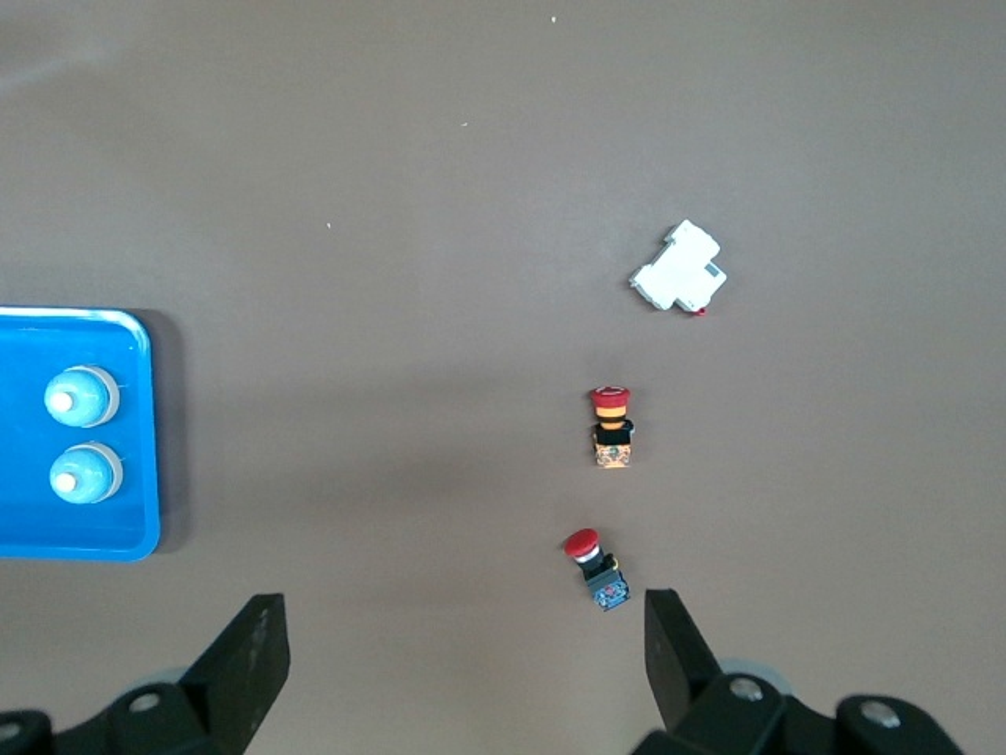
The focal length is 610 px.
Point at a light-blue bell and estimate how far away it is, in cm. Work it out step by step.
Location: (82, 394)
Endpoints: (81, 367), (81, 427)
Size in pixels = 427 - 367 = 60 px
True size ~ 6.1 cm
Distance = focal length * true size / size in pixels = 610 * 6.1 / 60 = 62.0 cm
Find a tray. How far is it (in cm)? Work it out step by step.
Location: (43, 338)
Endpoints: (80, 309), (80, 559)
Size in pixels = 559 - 309 = 250 px
True size ~ 26.3 cm
Distance = focal length * true size / size in pixels = 610 * 26.3 / 250 = 64.2 cm
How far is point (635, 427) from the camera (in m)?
0.624
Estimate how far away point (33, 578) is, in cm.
67.5
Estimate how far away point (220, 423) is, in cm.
64.1
